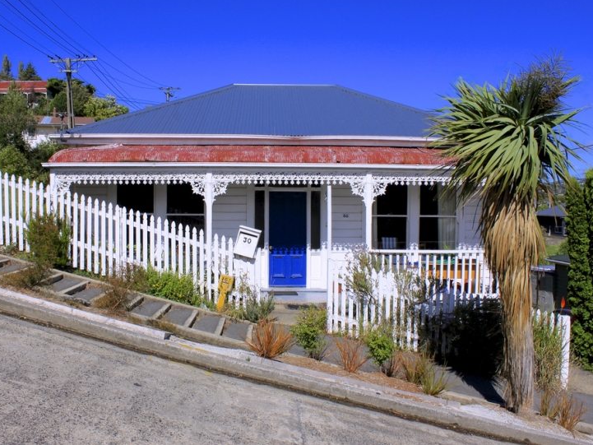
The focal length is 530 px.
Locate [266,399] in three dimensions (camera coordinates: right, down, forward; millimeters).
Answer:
(-309, 1836, 5460)

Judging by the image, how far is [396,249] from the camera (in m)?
11.3

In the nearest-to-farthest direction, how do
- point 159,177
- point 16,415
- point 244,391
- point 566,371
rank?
point 16,415, point 244,391, point 566,371, point 159,177

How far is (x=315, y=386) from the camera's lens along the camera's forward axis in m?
5.97

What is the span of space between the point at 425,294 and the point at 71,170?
23.5ft

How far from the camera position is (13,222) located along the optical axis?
28.5ft

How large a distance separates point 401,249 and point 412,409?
601cm

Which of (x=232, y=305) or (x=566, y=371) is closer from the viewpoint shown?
(x=566, y=371)

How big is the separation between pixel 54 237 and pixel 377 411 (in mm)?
5742

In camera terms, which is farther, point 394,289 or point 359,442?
point 394,289

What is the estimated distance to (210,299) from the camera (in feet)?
28.8

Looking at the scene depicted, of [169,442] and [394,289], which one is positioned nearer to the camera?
[169,442]

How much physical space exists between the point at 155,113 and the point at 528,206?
1041 cm

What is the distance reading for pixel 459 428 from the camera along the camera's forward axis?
561 cm

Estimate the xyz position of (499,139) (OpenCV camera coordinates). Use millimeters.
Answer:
(2179, -892, 5714)

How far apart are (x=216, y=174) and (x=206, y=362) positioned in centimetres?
487

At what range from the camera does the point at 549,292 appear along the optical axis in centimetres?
1040

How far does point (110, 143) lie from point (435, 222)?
25.1 feet

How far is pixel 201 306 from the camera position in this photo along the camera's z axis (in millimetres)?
8594

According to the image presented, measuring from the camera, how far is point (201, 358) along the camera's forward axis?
6200mm

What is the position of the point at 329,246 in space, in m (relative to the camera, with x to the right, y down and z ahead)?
(0.62, 0.46, 10.06)

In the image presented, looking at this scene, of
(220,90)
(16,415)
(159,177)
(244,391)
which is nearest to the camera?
(16,415)

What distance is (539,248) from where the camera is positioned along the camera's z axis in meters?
5.70
